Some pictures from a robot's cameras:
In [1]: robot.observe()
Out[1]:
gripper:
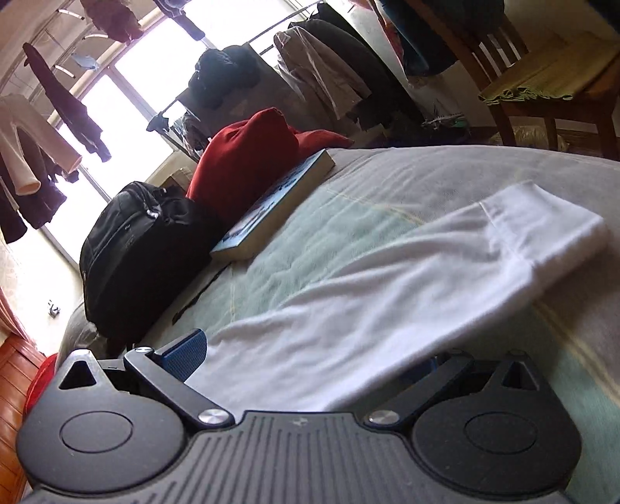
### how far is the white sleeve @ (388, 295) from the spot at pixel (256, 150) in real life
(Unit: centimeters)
60.7 cm

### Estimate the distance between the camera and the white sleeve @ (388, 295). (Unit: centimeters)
15.9 cm

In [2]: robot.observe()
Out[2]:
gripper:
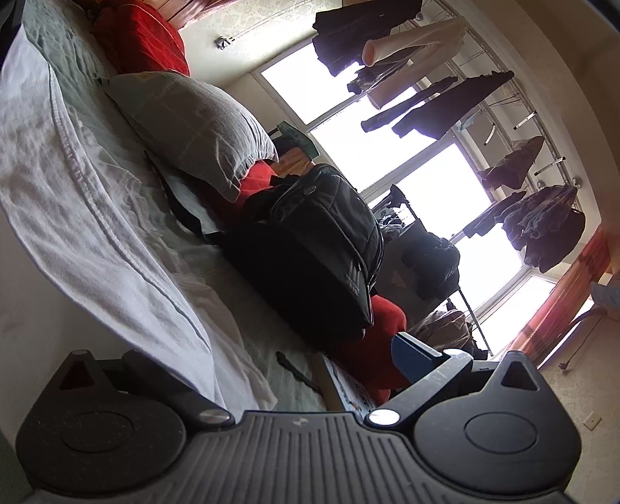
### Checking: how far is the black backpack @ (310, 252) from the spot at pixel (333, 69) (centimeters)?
211.5 cm

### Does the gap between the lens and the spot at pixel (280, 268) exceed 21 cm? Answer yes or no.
yes

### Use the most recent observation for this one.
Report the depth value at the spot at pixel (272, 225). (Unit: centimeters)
45.9 cm

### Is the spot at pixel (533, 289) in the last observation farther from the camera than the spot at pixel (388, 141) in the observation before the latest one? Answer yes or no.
yes

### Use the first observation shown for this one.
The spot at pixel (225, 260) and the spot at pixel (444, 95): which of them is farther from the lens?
the spot at pixel (444, 95)

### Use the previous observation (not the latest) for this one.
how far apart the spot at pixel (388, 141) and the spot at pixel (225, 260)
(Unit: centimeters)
160.2 cm

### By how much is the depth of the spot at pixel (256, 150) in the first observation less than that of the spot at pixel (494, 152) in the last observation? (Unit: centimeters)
133.6 cm

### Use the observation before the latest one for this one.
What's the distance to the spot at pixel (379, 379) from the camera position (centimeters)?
11.9 cm

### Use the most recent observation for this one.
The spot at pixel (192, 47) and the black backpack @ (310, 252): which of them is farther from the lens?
the spot at pixel (192, 47)

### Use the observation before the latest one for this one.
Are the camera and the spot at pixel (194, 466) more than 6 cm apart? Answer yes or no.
no

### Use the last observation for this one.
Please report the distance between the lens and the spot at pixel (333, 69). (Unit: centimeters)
190.1 cm

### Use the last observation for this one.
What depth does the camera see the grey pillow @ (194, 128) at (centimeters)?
52.5 cm

